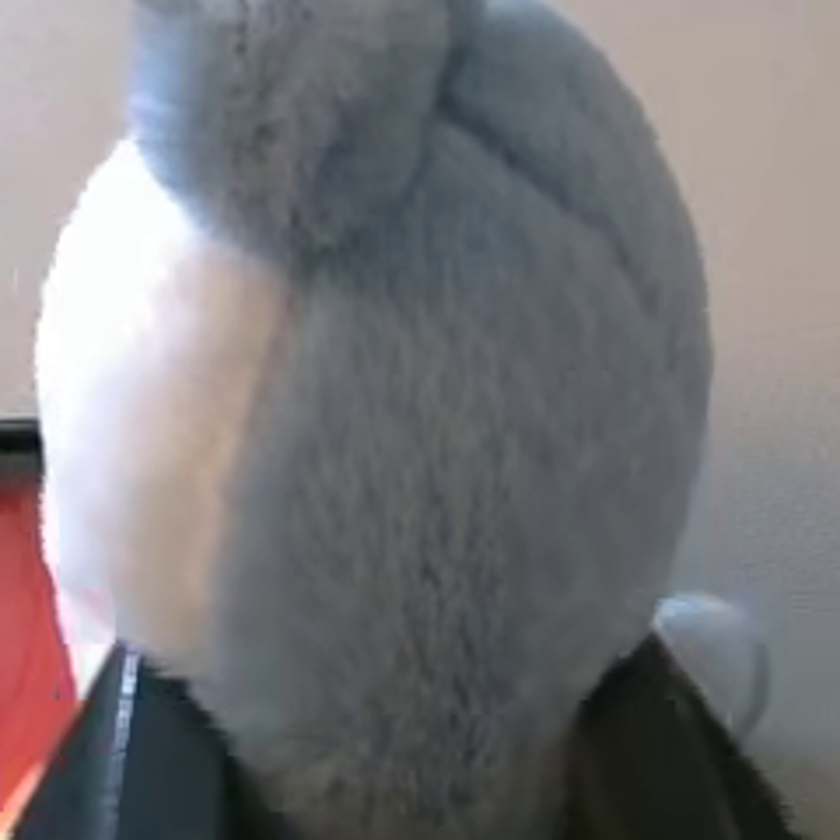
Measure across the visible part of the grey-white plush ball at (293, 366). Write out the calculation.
Real span ≈ 5.2 cm
Edges: (43, 300), (696, 473)
Span in pixels = √((696 − 43)² + (473 − 300)²) = 676 px
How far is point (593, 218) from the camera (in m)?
0.10
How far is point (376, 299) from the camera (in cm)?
9.2
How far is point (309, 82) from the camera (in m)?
0.09
